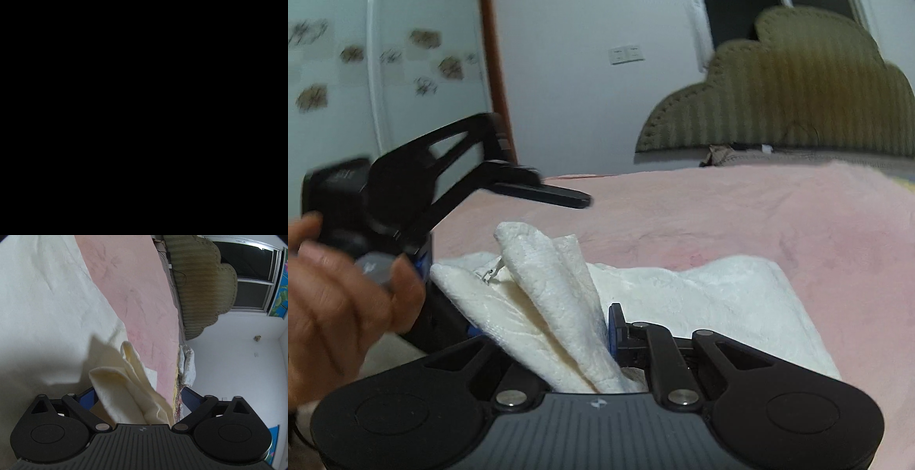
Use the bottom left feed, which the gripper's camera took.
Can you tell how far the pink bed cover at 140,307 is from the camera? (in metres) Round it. around 0.30 m
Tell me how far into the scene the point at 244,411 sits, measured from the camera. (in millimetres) around 66 mm
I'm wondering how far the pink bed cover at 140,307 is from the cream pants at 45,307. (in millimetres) around 235 mm
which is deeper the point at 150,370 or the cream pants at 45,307 the point at 150,370
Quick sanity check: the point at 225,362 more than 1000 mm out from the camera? yes
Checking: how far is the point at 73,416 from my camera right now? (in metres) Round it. around 0.07 m
